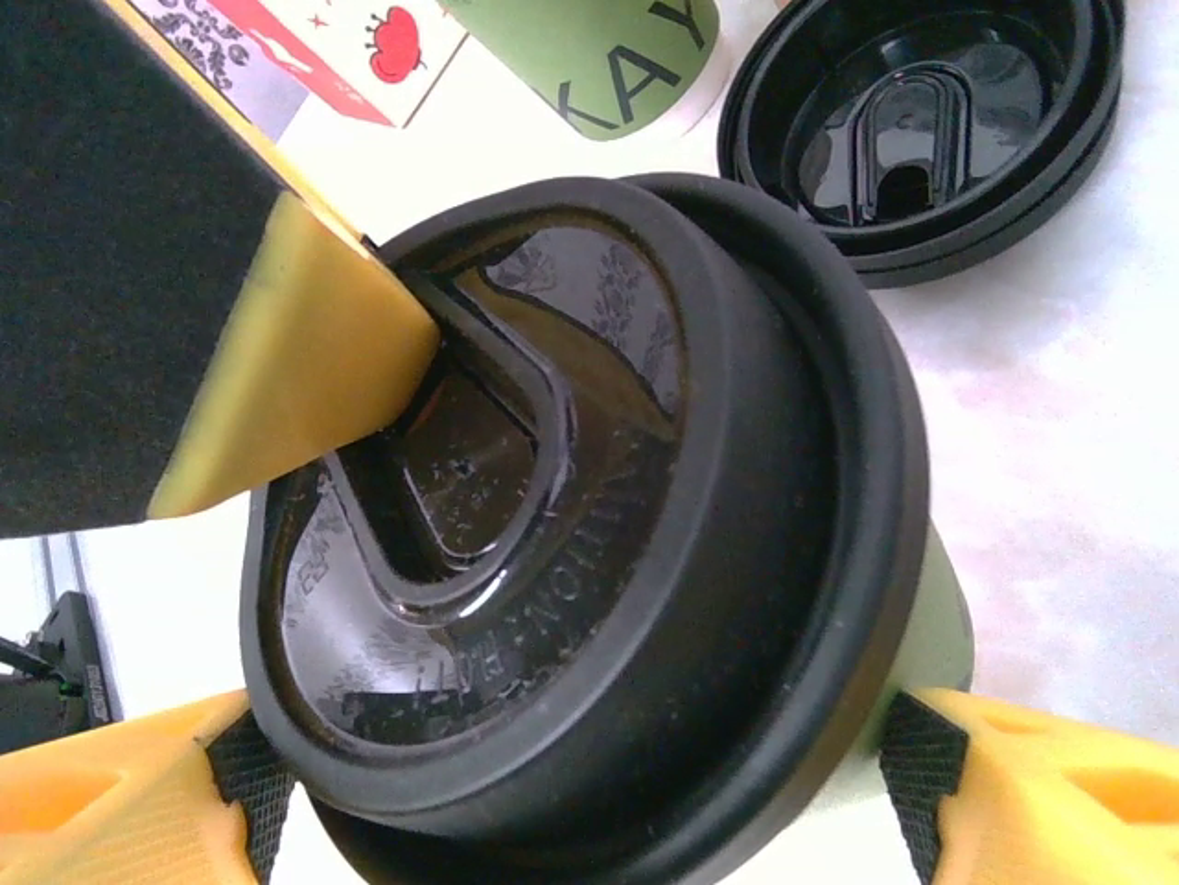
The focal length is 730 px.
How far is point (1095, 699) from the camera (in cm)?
13.3
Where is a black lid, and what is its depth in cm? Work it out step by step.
Pixel: (923, 129)
Edges: (719, 142), (1106, 142)
Size in pixels = 1106 − 719 = 387 px
Actual size ≈ 8.8 cm
Distance = focal length × actual size ÷ size in pixels = 730 × 8.8 ÷ 387 = 16.6 cm
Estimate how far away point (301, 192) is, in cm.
6.5
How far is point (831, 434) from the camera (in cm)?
6.8
